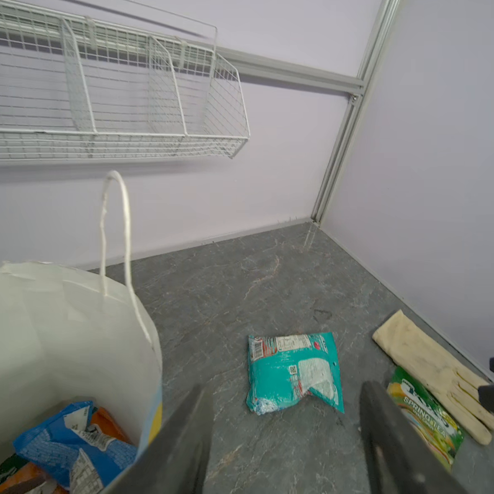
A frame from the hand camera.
**Question:** Work out where to send the fingers, relative to themselves, to reach the blue packet at (66, 444).
(A) 18.8 centimeters left, then 17.5 centimeters up, then 8.7 centimeters forward
(B) 18.8 centimeters right, then 17.5 centimeters up, then 8.7 centimeters forward
(C) 18.8 centimeters left, then 17.5 centimeters down, then 8.7 centimeters forward
(D) 18.8 centimeters right, then 17.5 centimeters down, then 8.7 centimeters forward
**Answer:** (C)

**Question:** Forward gap along the gripper's axis between gripper tips and the orange packet at (105, 422)?
(A) 12.3 centimeters
(B) 20.2 centimeters
**Answer:** (A)

**Question:** Left or right: which way must the jaws travel to line up with the orange packet at (105, 422)?
(A) left
(B) right
**Answer:** (A)

**Question:** Estimate the vertical offset, in the gripper's own frame, from the end-effector axis to the orange packet at (105, 422).
(A) 20.2 centimeters up
(B) 20.2 centimeters down
**Answer:** (B)

